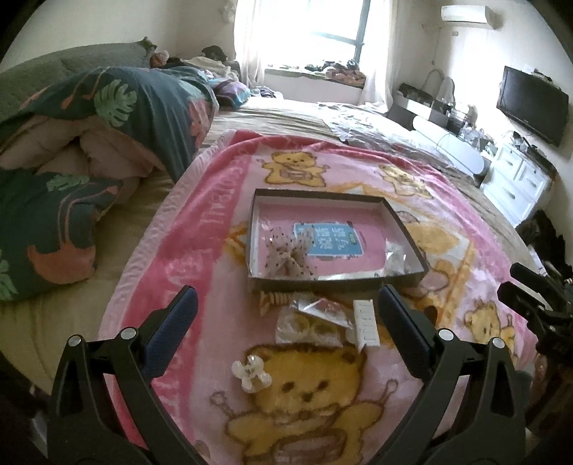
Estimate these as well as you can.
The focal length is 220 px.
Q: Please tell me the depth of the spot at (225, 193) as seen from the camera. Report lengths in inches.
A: 19.1
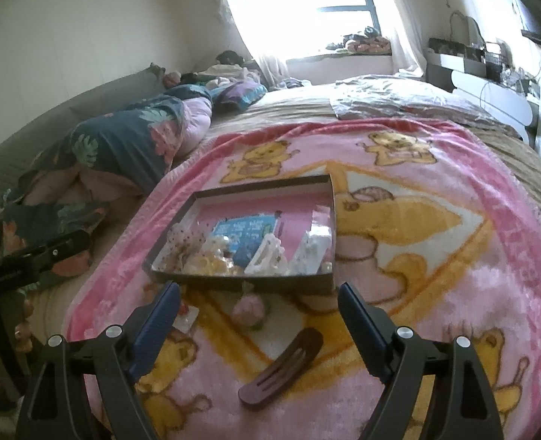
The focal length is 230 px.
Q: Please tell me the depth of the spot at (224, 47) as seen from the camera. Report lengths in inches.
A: 87.0
